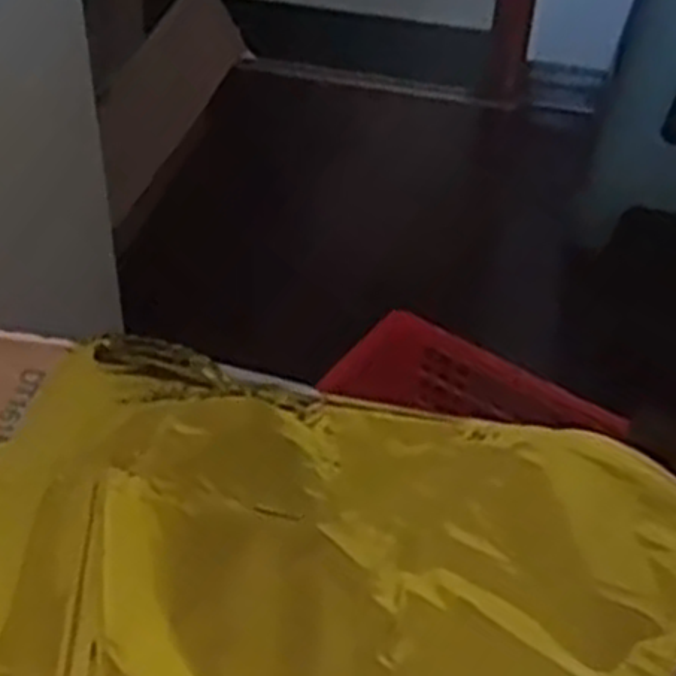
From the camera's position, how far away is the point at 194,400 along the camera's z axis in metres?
0.59

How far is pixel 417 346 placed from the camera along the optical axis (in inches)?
41.02

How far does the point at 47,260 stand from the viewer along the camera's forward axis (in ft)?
4.77

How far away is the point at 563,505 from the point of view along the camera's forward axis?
573mm

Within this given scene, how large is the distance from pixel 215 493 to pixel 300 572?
0.186 feet

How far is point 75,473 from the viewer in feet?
1.78

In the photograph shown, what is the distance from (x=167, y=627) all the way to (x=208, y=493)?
75 millimetres

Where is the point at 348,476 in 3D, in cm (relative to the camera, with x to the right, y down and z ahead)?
(0.4, 6.8, 56.7)

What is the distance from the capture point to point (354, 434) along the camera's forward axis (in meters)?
0.59

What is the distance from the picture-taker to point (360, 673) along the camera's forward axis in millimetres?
492

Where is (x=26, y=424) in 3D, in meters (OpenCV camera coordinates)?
(-0.160, 0.044, 0.570)

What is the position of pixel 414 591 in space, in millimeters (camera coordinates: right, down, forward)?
(33, 115, 525)

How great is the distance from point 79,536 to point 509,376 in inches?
22.54

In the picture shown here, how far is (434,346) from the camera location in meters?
1.03

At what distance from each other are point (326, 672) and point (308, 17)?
230.5 cm

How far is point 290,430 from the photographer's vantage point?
58.8 cm

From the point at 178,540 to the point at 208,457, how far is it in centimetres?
5.1
